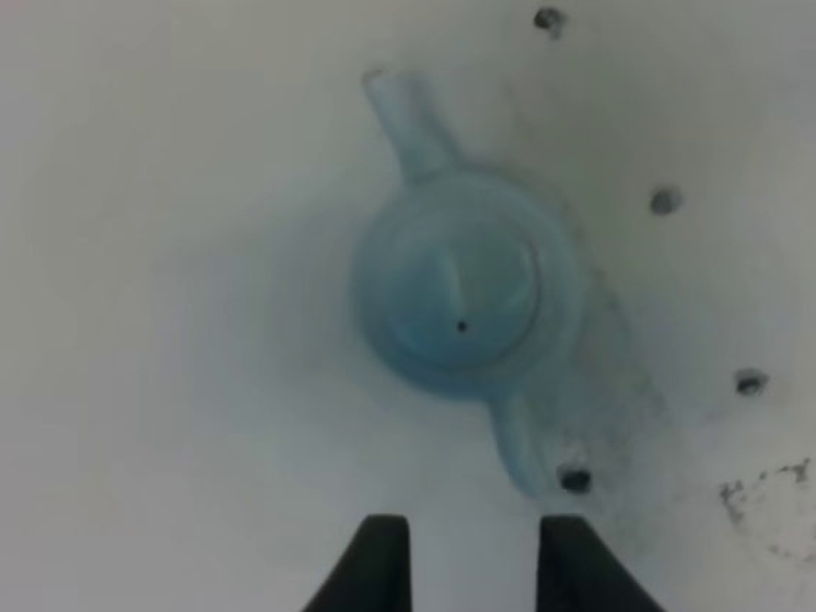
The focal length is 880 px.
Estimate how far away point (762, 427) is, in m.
0.304
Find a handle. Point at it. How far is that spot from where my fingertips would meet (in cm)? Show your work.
Where the fingertips would meet: at (482, 548), depth ≈ 12.4 cm
Handle: at (423, 150), depth ≈ 31.5 cm
Forward = object depth − fingertip depth = 31.5 − 12.4 = 19.1 cm
Right of the fingertips ≈ -1.6 cm
Down from the fingertips ≈ -9.5 cm
Total distance = √(forward² + right² + down²) = √(19.1² + (-1.6)² + (-9.5)²) = 21.4 cm
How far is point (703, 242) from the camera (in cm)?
30.4
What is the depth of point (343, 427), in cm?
32.5
